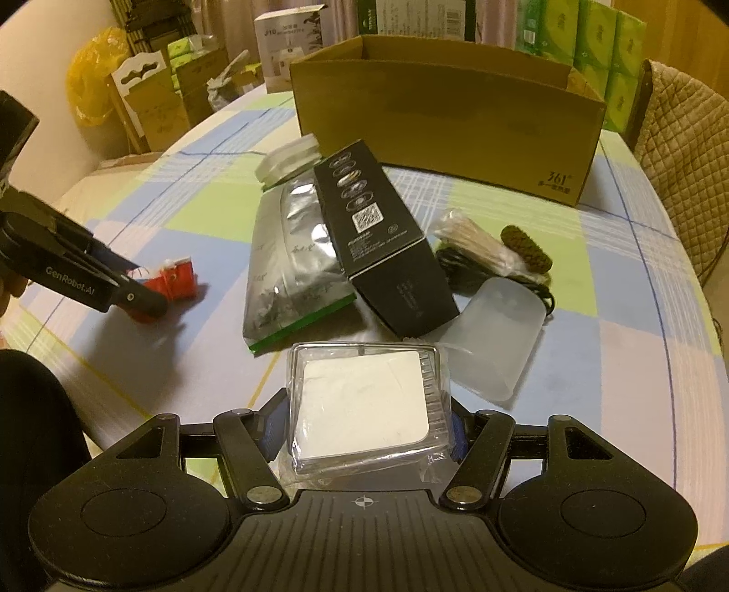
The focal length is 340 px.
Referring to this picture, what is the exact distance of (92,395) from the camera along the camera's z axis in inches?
8.10

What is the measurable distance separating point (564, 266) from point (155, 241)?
40.7cm

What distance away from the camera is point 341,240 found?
0.589 feet

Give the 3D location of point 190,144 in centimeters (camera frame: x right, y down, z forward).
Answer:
(-29.4, -29.2, 47.2)

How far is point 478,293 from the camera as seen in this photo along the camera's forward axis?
218 mm

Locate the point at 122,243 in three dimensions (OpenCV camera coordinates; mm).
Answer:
(-283, -85, 321)

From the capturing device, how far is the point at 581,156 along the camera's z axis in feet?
0.861

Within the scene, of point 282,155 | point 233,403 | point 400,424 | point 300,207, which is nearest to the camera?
point 400,424

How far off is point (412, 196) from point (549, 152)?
15.2 centimetres

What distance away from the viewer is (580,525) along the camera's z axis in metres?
0.042

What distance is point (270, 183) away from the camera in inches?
13.24

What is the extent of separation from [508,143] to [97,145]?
72.50 inches

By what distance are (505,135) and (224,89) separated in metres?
1.161

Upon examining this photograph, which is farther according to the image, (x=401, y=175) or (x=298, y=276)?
(x=401, y=175)

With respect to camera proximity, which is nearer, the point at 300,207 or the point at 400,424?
the point at 400,424

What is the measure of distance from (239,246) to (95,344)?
0.544 feet

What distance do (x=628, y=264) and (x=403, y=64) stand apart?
290 mm

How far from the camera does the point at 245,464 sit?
68 millimetres

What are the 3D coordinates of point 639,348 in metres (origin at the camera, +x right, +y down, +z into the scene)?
(0.218, 0.025, 0.204)

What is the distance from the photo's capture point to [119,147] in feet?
3.807

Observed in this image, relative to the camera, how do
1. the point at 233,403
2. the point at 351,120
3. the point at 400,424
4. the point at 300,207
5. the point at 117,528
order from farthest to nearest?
the point at 351,120 → the point at 300,207 → the point at 233,403 → the point at 400,424 → the point at 117,528

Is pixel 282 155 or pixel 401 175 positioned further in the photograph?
pixel 401 175

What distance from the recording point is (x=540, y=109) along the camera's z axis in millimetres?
244
